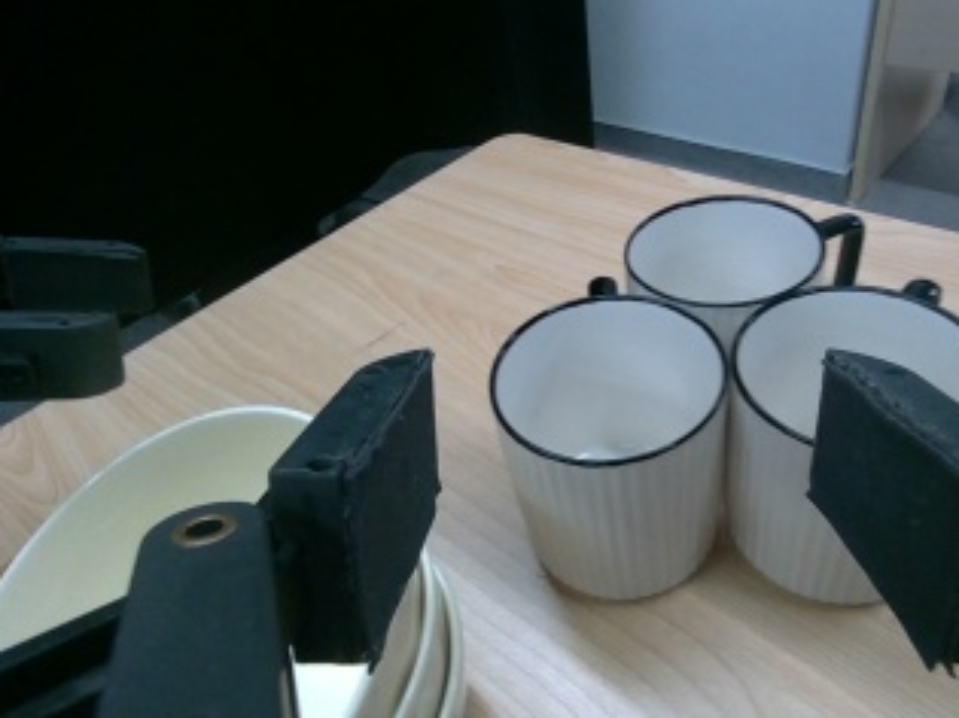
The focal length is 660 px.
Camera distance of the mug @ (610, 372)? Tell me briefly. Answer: Around 28.5 cm.
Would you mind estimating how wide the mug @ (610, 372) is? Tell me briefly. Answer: Best guess: 7.5 cm.
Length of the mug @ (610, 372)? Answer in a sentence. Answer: It comes to about 12.1 cm.
